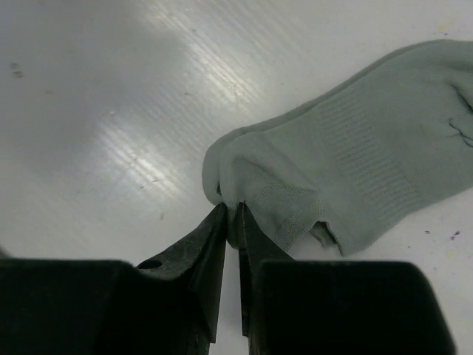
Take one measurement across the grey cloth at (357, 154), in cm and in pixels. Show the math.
Physical span ≈ 8.2 cm
Edge pixels: (327, 93), (392, 226)
Span in pixels = √((392 - 327)² + (226 - 93)²) = 148 px
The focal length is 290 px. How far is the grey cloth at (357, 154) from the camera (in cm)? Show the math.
Distance = focal length × physical span / span in pixels = 290 × 8.2 / 148 = 16.1 cm
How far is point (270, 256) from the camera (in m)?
0.084
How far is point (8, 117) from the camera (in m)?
0.161
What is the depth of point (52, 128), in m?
0.161
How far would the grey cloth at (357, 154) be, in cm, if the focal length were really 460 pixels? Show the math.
Distance = focal length × physical span / span in pixels = 460 × 8.2 / 148 = 25.5 cm
